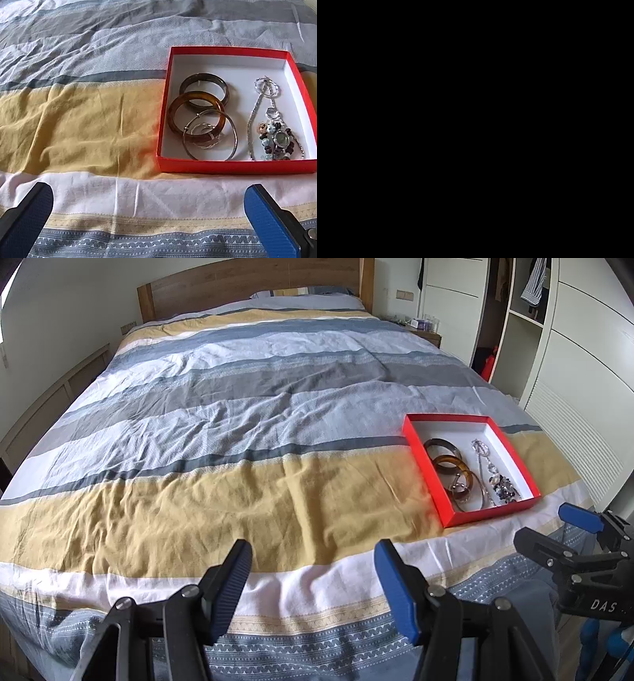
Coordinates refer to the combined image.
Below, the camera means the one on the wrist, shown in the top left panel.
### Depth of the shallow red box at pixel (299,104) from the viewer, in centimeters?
29.2 centimeters.

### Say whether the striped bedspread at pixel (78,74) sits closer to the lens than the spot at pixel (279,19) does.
Yes.

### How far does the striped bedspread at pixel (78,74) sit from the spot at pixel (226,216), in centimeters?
33.7 centimeters.

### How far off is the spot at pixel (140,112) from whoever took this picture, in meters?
0.323 meters.

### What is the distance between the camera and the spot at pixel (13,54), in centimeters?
47.7 centimeters.

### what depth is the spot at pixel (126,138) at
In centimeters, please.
29.3 centimeters.

